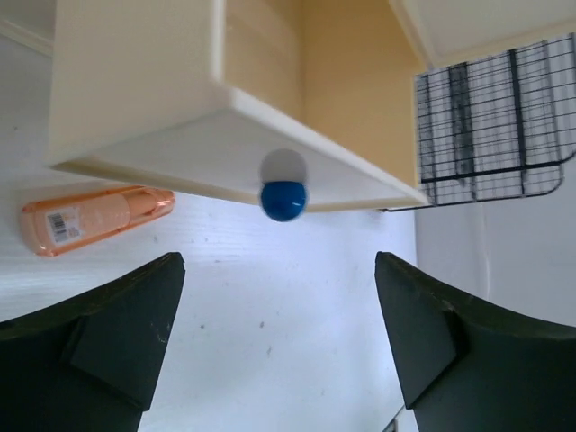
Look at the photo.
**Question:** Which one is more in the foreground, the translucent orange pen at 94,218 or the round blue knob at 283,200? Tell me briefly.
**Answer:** The round blue knob, by the look of it.

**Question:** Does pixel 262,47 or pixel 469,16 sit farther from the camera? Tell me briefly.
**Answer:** Probably pixel 262,47.

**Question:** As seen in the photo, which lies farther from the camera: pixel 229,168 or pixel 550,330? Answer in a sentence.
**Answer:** The farther one is pixel 229,168.

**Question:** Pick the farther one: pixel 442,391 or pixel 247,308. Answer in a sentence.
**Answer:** It would be pixel 247,308.

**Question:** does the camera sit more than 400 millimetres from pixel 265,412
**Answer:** no

